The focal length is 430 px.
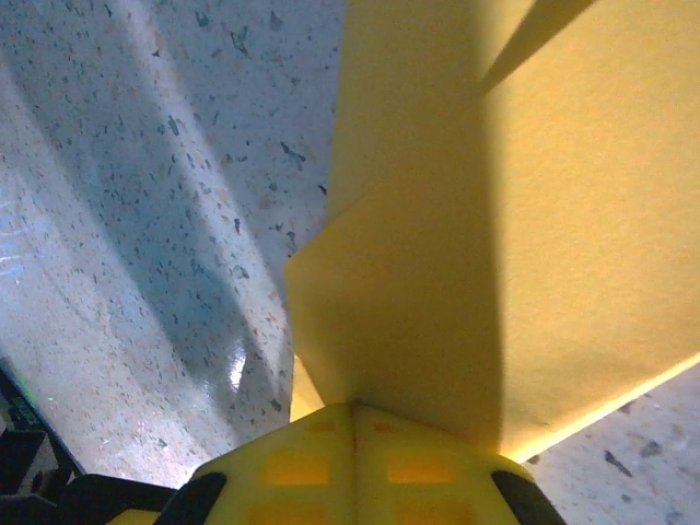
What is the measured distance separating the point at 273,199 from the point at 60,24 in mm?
94

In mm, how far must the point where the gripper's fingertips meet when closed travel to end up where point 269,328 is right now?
31

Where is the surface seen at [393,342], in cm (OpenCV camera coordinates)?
(0.7, 1.3, 7.5)

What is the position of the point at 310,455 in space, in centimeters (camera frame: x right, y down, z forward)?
(-0.7, 3.1, 6.9)

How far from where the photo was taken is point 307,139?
77mm

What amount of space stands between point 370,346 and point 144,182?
0.083m

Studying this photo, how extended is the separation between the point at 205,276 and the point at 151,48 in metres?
0.056

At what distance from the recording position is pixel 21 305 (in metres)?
0.270

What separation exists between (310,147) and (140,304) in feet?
0.337

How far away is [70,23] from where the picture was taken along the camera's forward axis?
118 mm

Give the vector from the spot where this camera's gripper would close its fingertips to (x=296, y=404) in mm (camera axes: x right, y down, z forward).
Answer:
(-15, -1, 11)

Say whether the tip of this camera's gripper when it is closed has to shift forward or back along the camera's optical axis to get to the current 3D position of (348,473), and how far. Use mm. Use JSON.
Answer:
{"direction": "back", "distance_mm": 30}

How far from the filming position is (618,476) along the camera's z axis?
6.1 cm

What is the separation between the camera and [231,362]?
0.120 meters

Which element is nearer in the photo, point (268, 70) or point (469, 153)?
point (469, 153)

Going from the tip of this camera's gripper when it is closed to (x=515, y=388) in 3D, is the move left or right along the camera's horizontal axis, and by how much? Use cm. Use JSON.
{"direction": "right", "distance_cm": 2.3}

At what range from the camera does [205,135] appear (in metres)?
0.096

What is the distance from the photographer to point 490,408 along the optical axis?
0.066 meters

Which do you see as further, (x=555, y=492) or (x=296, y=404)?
(x=296, y=404)

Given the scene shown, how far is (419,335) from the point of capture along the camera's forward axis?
71mm

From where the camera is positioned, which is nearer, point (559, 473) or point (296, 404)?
point (559, 473)

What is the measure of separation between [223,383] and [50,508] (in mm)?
48

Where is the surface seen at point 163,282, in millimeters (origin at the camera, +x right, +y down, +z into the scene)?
(-58, 5, 131)

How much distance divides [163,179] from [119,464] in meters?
0.198

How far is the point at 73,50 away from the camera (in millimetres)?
122

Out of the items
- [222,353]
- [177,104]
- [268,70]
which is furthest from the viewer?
[222,353]

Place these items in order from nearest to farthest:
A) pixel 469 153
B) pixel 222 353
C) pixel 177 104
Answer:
pixel 469 153, pixel 177 104, pixel 222 353
